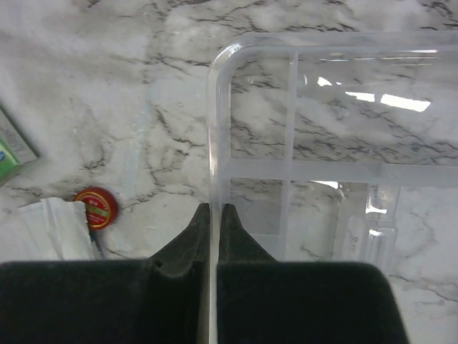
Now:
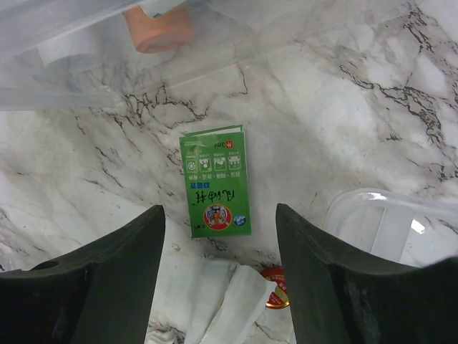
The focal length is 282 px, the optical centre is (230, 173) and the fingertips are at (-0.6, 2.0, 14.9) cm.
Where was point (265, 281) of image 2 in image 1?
[68, 204]
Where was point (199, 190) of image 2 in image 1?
out of view
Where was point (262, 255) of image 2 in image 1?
[71, 183]
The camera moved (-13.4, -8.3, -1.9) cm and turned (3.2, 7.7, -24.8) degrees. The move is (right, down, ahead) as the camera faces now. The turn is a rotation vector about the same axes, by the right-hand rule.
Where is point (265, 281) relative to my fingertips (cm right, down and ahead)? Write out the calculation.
In image 1: (68, 204)
Lens distortion: small
With the camera's turn undone = (68, 204) rotated by (-3.2, -7.7, 24.8) degrees = (13, 137)
Shift in x = 13 - 265 = -252 px
Pixels from centre = 13 - 230 = -217 px
Depth = (focal length * move right - pixels from centre * move ahead) / shift = (282 * (-13.4) - (-217) * (-1.9)) / (-252) = (-3778.8 - 412.3) / (-252) = -4191.1 / (-252) = 16.6 cm
Right of the camera = (x - centre x) * depth / focal length = (265 - 230) * 16.6 / 282 = 2.1 cm
Down from the camera = (y - centre y) * depth / focal length = (281 - 173) * 16.6 / 282 = 6.4 cm
From the fingertips = (right, down, depth) - fingertips = (2.1, 6.4, 16.6) - (-0.6, 2.0, 14.9) = (2.7, 4.4, 1.7) cm
Between the fingers? no
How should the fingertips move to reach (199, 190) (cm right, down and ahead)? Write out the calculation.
In image 1: out of view, so can't triangulate
Depth by eye: about 14.9 cm
Right of the camera = (x - centre x) * depth / focal length = (199 - 230) * 14.9 / 282 = -1.6 cm
Down from the camera = (y - centre y) * depth / focal length = (190 - 173) * 14.9 / 282 = 0.9 cm
From the fingertips = (right, down, depth) - fingertips = (-1.6, 0.9, 14.9) - (-0.6, 2.0, 14.9) = (-1.0, -1.1, 0.0) cm
Between the fingers? maybe
